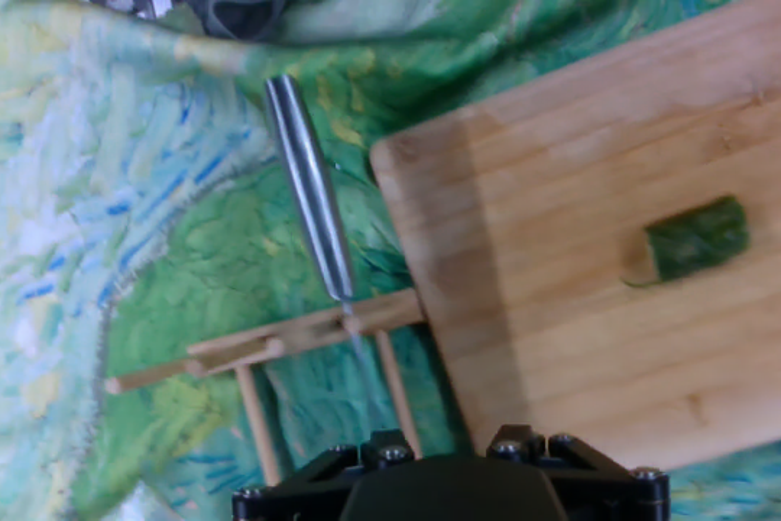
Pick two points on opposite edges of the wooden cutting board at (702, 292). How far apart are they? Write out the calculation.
Actual size ≈ 23.6 cm
Edge pixels: (631, 44), (747, 444)
Size in pixels = √((747 - 631)² + (444 - 44)²) = 416 px
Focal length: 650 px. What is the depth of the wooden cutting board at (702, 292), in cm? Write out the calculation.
Distance from the camera = focal length · actual size / size in pixels = 650 · 23.6 / 416 = 36.9 cm
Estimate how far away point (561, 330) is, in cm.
38.5
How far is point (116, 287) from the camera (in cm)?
44.5
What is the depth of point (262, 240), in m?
0.425
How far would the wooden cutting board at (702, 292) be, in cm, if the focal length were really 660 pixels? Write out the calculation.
Distance from the camera = focal length · actual size / size in pixels = 660 · 23.6 / 416 = 37.4 cm
